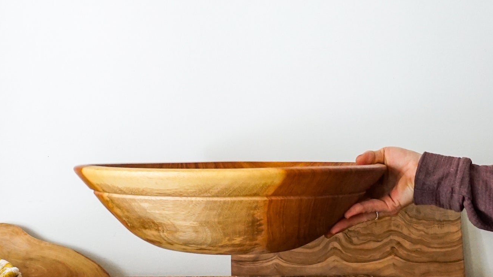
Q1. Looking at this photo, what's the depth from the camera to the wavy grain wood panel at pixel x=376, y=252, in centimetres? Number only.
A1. 140.0

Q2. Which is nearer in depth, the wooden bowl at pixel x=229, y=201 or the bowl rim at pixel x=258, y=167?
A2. wooden bowl

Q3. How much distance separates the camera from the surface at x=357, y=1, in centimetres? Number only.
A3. 142.7

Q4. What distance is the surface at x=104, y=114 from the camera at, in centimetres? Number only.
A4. 146.0

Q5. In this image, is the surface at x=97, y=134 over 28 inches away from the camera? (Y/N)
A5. Y

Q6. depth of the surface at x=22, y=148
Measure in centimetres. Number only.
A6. 147.1

